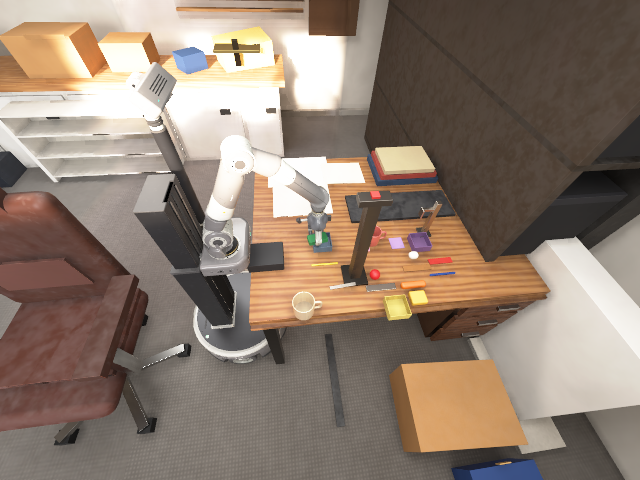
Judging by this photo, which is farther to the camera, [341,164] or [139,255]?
[139,255]

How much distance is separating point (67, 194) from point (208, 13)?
2366mm

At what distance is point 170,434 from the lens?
1551 millimetres

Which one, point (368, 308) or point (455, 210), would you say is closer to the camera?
point (368, 308)

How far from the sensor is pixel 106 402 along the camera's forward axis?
1.137 meters

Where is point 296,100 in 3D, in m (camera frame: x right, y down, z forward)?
(-0.320, -1.899, 3.660)

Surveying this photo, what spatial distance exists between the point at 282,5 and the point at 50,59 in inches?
85.76

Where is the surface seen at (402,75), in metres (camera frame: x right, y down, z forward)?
(0.698, -1.392, 2.275)

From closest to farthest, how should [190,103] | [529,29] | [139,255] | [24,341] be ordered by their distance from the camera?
[529,29] → [24,341] → [139,255] → [190,103]

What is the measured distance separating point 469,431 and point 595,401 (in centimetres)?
55.5

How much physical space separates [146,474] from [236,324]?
0.869 m

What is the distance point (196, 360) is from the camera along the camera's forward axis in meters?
1.798

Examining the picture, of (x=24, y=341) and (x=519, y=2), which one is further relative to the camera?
(x=24, y=341)

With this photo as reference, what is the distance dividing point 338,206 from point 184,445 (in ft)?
5.379

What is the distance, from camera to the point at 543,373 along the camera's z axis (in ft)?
4.716

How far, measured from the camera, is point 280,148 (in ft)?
10.157

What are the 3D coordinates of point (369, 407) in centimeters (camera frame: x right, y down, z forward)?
(30.7, 103.9, 166.7)

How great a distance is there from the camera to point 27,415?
42.97 inches

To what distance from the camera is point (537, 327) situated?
4.766 ft

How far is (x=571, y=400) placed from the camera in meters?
1.298

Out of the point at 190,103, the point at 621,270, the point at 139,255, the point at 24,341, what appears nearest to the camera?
the point at 24,341

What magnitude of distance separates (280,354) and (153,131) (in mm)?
1319

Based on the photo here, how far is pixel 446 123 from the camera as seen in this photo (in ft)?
5.614
